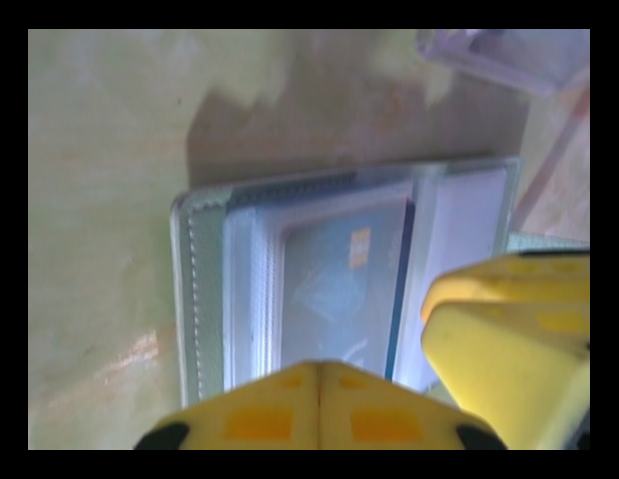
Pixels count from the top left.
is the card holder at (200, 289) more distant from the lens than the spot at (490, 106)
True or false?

False

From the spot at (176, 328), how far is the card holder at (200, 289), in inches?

0.6 in

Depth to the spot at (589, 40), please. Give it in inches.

5.6 in

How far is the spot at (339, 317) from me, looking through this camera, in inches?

4.8 in

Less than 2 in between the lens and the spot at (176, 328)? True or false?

False

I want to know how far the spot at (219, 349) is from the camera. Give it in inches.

4.0 in

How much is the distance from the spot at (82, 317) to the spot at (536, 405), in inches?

3.7 in

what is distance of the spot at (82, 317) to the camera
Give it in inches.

3.4 in

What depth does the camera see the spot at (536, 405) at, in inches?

3.3 in

